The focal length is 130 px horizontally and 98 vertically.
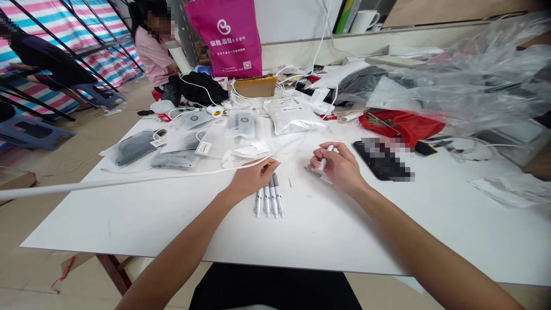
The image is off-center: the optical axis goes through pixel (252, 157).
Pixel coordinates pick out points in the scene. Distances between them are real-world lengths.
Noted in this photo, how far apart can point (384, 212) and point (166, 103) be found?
789 mm

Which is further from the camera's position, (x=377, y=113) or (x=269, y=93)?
(x=269, y=93)

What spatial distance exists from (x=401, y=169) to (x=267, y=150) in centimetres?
37.5

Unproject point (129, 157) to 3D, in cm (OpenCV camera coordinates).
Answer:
(-40.3, 0.1, 44.2)

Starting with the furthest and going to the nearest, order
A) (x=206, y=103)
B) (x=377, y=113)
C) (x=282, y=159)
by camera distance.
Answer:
(x=206, y=103) → (x=377, y=113) → (x=282, y=159)

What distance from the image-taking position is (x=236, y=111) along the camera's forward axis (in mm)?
519

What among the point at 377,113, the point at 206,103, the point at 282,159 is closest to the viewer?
the point at 282,159

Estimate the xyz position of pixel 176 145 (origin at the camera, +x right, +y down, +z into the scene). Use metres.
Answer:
(-0.256, -0.050, 0.456)

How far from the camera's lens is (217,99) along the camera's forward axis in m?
0.602

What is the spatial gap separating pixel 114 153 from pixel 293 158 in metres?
0.582

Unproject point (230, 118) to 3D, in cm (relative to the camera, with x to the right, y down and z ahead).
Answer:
(-8.4, -19.2, 50.9)

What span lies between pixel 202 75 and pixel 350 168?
0.750 metres

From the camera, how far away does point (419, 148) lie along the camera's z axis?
0.397 m

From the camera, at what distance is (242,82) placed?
577 mm

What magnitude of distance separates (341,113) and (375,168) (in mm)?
299

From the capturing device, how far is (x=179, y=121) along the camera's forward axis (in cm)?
54.9

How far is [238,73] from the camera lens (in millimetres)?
757

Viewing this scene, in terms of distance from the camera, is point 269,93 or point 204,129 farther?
point 269,93

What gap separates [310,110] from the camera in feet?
1.551

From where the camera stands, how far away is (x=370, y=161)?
41.1cm

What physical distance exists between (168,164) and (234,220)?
0.287 m

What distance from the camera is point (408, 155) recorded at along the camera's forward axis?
1.197 feet
